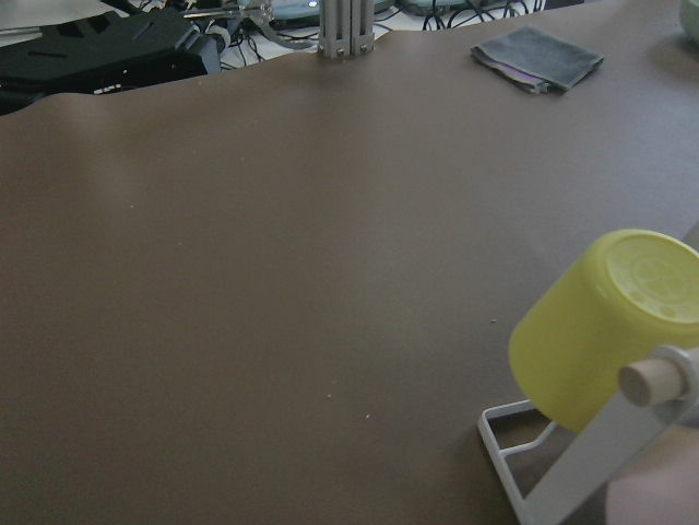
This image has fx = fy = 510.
Which of these two is further from the camera: pixel (406,125), pixel (110,321)? Pixel (406,125)
What's nearer the camera in this picture, pixel (419,242) or pixel (472,374)? Pixel (472,374)
Check whether the distance from the camera to pixel (658,67) is below 50 cm. (yes/no) No
How far do you reckon pixel (419,242) is from pixel (50,311), in cm? About 29.5 cm
From this vantage point, how far off is pixel (50,311), in cm? About 38.3 cm
What distance is pixel (149,163) from the camera at, in cm? About 50.1 cm
Distance between pixel (658,67) and pixel (472,374) please
Measure in cm. About 54.0 cm
